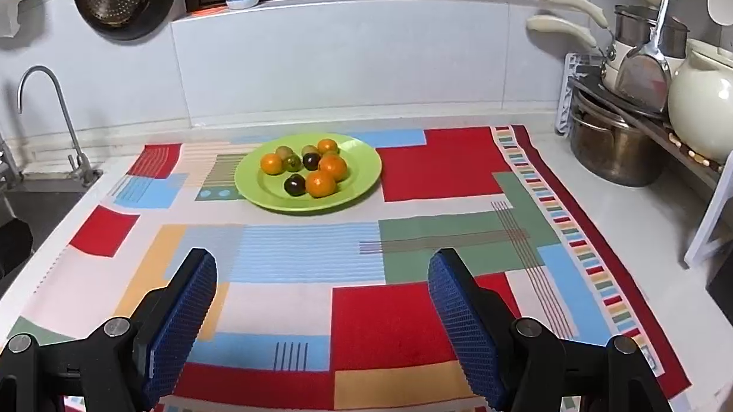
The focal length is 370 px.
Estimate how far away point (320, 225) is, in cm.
45.3
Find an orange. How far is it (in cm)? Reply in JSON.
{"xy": [322, 184], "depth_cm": 48.3}
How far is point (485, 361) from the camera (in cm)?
6.9
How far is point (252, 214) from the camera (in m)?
0.48
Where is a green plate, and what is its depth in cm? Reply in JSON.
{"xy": [262, 189], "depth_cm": 51.3}
